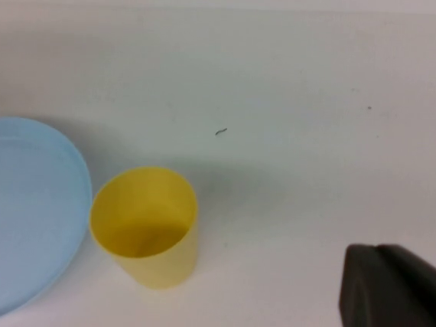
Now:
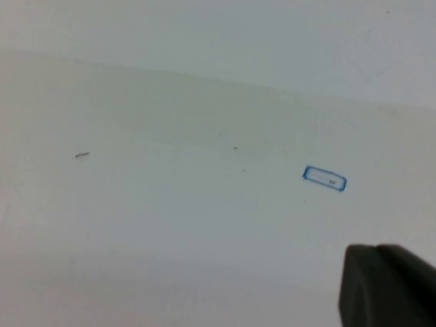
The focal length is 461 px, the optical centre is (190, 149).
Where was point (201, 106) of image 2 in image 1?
[342, 57]
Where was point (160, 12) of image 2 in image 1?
out of view
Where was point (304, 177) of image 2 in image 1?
out of view
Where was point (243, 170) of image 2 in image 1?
[387, 139]
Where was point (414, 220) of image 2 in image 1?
out of view
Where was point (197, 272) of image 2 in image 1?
[341, 258]
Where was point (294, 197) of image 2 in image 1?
out of view
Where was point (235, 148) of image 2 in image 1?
[379, 110]
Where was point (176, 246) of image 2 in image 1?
[320, 230]
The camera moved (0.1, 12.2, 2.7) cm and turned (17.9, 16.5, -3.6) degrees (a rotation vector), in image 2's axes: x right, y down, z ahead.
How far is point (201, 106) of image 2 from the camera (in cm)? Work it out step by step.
In image 1: (342, 57)
Lens distortion: small
With the camera's turn undone = (342, 57) rotated by (-17.9, -16.5, 3.6) degrees = (203, 209)
Shift in y = 209 − 106 = 103 px
Pixels from centre = 209 − 149 = 60 px
Depth = (focal length × move down − pixels from centre × move ahead) / shift = (461 × 12.2 − 60 × 2.7) / 103 = (5624.2 − 162) / 103 = 5462.2 / 103 = 53.0 cm
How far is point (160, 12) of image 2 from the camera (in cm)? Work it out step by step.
In image 1: out of view, so can't triangulate
Depth ≈ 55.2 cm
